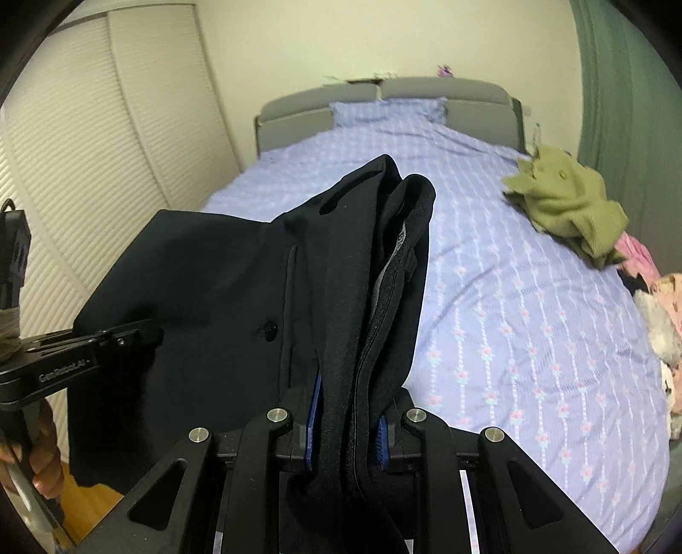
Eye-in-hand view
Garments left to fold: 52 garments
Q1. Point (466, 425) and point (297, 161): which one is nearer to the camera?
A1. Point (466, 425).

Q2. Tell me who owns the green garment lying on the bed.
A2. Can't tell from the photo.

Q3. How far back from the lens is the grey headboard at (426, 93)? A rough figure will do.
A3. 121 cm.

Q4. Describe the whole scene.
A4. A black garment is held up by grippers in the foreground of a bedroom. Behind it is a bed with a light purple floral sheet and a grey headboard, with a green garment and a pile of other fabrics on the right. A white ribbed wardrobe stands on the left and a green curtain hangs on the right.

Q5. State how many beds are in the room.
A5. There is one bed.

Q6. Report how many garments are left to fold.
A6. 52 garments

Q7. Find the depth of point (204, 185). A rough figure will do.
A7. 171 cm.

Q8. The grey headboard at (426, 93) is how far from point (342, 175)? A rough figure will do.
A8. 95 cm.

